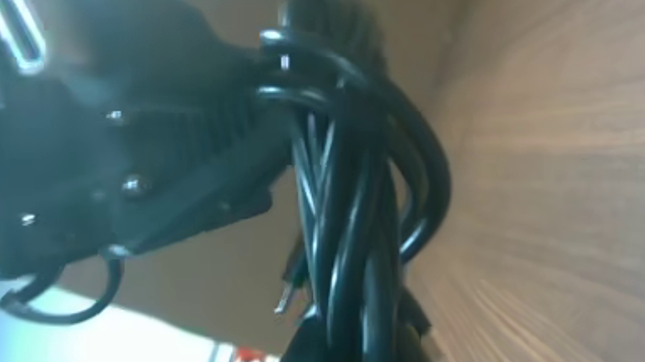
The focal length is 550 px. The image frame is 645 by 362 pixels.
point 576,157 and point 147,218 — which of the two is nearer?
point 147,218

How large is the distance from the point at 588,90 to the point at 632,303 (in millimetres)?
177

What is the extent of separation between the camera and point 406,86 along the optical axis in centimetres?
89.9

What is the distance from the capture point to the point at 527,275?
0.405 metres

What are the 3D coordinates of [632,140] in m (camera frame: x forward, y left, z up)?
(0.324, -0.193, 0.025)

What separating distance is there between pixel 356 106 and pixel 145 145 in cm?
8.3

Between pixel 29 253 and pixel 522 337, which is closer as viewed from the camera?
pixel 29 253

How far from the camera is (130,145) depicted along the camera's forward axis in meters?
0.161

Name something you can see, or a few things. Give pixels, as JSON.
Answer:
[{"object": "cords", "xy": [359, 179]}]

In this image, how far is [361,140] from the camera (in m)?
0.098

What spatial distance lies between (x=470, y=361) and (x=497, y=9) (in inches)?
17.41

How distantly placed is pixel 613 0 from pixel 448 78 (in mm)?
418

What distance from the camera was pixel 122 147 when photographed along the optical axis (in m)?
0.162

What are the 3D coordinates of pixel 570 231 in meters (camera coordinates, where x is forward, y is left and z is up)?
(0.366, -0.170, -0.035)

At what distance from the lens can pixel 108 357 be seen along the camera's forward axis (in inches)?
97.08

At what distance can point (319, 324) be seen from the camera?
0.087m

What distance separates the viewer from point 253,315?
919 millimetres

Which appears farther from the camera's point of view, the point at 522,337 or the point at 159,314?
the point at 159,314
